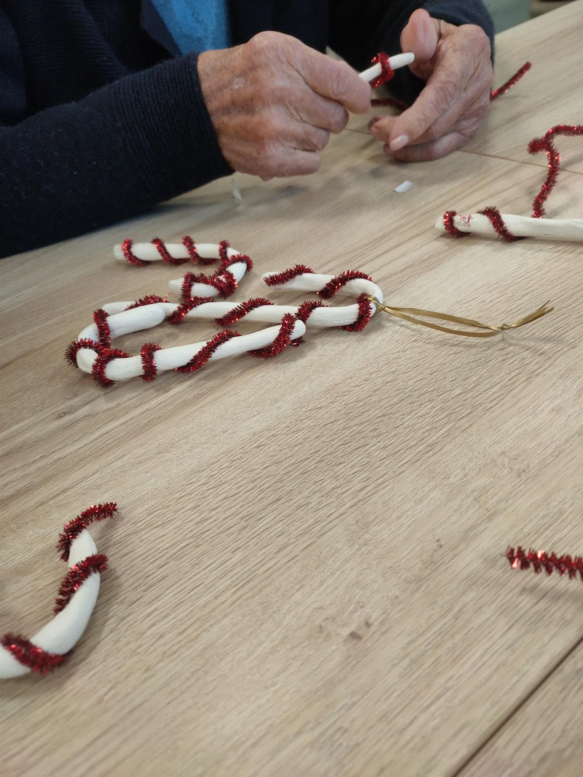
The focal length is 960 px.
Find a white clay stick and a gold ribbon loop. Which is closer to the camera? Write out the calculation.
White clay stick: at (392, 63), depth ≈ 66.7 cm
Gold ribbon loop: at (458, 320), depth ≈ 52.0 cm
Compare the depths: 52.0 < 66.7
Answer: gold ribbon loop
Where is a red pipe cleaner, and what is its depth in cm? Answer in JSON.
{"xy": [493, 92], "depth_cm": 74.7}
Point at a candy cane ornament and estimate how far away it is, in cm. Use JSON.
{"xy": [158, 310], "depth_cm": 56.5}
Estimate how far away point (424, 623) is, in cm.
40.8
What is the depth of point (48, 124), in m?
0.653
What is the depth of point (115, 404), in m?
0.526
